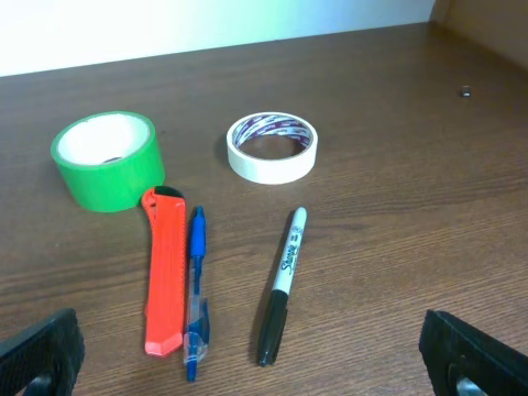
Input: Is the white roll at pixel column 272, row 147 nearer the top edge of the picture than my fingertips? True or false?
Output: true
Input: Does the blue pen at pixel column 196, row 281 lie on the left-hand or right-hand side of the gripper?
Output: left
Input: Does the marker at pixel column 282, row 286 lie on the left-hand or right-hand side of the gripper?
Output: right
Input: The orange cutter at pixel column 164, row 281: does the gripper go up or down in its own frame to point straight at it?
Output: down
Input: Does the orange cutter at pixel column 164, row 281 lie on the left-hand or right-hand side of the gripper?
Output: left
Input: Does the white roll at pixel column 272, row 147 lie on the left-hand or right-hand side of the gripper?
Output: right
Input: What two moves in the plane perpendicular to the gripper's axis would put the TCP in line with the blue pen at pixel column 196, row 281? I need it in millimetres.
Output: 43 millimeters to the left / 93 millimeters down
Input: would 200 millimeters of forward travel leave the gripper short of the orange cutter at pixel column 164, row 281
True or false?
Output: false
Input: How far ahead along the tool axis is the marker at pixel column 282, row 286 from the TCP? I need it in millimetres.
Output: 129 millimeters
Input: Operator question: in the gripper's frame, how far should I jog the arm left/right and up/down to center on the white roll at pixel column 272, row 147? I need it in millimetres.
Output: 17 millimeters to the right / 41 millimeters down
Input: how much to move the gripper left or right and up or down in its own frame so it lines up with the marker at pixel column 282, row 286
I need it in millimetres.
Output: 19 millimeters to the right / 89 millimeters down
